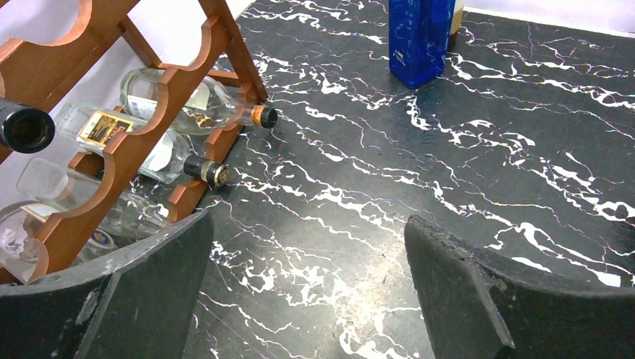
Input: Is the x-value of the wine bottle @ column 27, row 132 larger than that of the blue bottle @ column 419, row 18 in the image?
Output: No.
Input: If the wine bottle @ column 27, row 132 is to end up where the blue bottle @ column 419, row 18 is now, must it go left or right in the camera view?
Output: Right.
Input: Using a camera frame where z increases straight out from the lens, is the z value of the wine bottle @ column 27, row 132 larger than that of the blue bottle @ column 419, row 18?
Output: No.
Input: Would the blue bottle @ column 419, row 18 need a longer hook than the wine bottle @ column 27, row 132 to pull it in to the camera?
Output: Yes.
